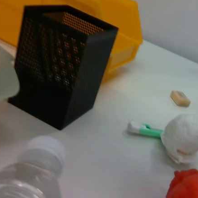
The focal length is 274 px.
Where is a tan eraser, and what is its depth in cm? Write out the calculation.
Position in the image: (179, 98)
Opposite edges: (172, 91), (187, 106)
Size in the image = sqrt((187 - 172)**2 + (106 - 91)**2) = 21 px
Physical size ~ 3.7 cm
Distance from the camera = focal length * physical size / size in the image = 274 * 3.7 / 21 = 48.3 cm
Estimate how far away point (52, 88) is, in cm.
27.7
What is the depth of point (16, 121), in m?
0.280
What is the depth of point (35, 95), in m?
0.287
